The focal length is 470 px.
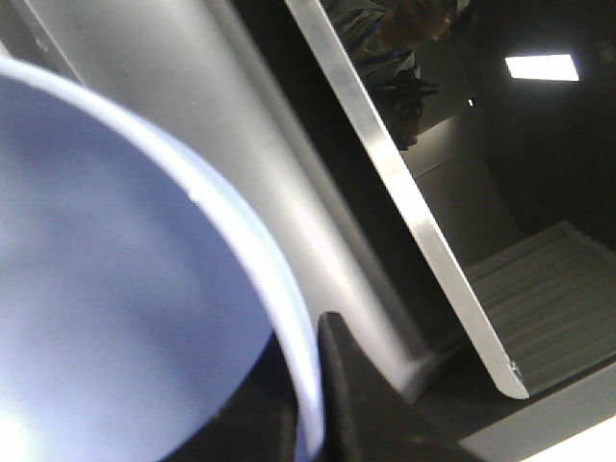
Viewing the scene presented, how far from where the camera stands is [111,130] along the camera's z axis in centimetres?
11.6

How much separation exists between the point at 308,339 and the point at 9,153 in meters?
0.097

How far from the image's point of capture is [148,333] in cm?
14.6

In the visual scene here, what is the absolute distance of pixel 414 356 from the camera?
29.9 cm

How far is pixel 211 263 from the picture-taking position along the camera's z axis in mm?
133

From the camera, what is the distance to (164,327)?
0.475 feet

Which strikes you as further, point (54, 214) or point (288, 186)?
point (288, 186)

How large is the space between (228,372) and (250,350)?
0.012 metres

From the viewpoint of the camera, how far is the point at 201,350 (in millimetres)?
144

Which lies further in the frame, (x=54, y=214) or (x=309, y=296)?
(x=309, y=296)

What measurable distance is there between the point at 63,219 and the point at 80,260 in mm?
13

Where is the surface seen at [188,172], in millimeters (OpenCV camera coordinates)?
(-22, -9, 84)

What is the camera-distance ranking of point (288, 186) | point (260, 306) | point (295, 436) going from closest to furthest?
point (295, 436) → point (260, 306) → point (288, 186)

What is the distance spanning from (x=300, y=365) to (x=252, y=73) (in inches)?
8.13

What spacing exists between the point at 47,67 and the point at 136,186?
0.126 meters

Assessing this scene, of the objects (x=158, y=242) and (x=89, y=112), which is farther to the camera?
(x=158, y=242)

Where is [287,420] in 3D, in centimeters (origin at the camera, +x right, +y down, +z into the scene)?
(-0.4, 3.0, 7.1)

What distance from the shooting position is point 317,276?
0.936ft

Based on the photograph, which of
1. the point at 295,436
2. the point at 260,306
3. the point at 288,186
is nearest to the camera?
the point at 295,436

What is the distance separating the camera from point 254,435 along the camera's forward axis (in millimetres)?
67

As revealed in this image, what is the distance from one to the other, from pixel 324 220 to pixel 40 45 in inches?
6.60

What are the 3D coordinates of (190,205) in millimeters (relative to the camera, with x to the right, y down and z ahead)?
(-32, -4, 124)

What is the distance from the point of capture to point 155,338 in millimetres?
146
